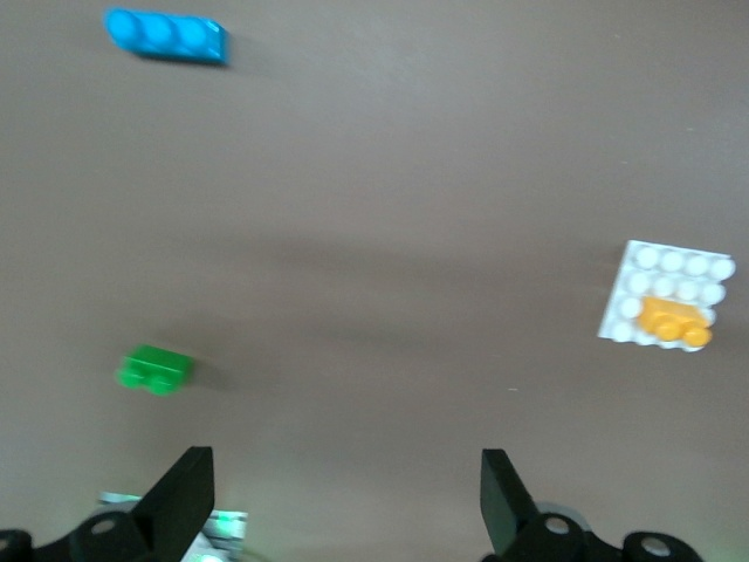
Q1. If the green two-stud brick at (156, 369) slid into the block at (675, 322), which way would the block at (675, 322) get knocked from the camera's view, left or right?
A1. Right

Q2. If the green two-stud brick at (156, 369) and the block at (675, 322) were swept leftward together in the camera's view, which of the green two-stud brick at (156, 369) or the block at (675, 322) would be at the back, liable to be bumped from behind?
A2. The block

